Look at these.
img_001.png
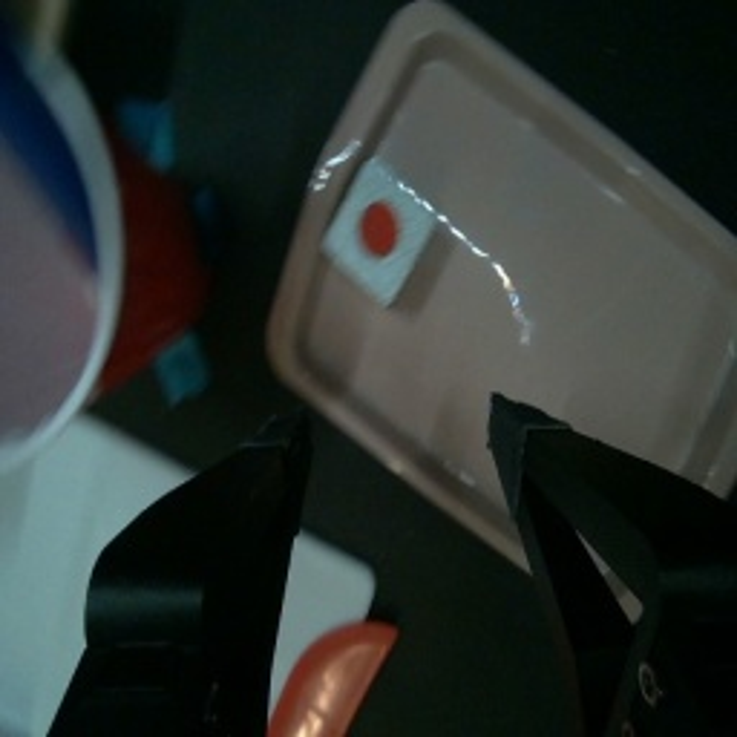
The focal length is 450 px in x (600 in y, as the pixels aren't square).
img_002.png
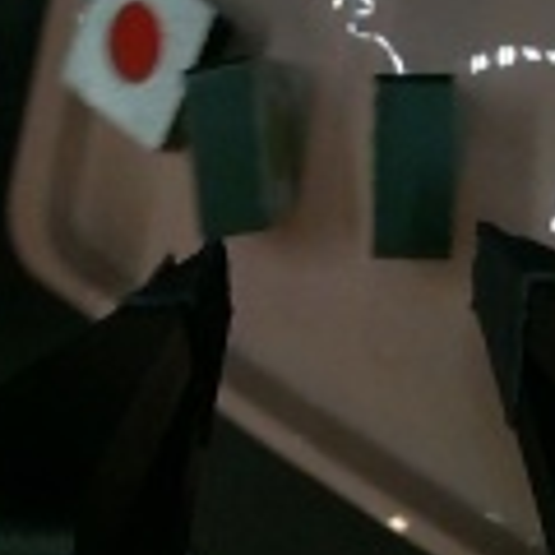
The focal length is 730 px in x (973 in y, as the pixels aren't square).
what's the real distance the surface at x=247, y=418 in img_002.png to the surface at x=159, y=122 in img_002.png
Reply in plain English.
Straight-line distance, the surface at x=247, y=418 in img_002.png to the surface at x=159, y=122 in img_002.png: 8.4 centimetres.

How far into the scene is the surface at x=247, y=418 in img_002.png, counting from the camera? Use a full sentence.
The range from the camera to the surface at x=247, y=418 in img_002.png is 26.2 centimetres.

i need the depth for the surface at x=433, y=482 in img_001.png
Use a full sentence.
The surface at x=433, y=482 in img_001.png has a depth from the camera of 23.6 centimetres.

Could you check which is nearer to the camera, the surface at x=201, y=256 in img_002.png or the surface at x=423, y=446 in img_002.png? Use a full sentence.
Weighing the surface at x=201, y=256 in img_002.png against the surface at x=423, y=446 in img_002.png for camera distance, the nearer is the surface at x=201, y=256 in img_002.png.

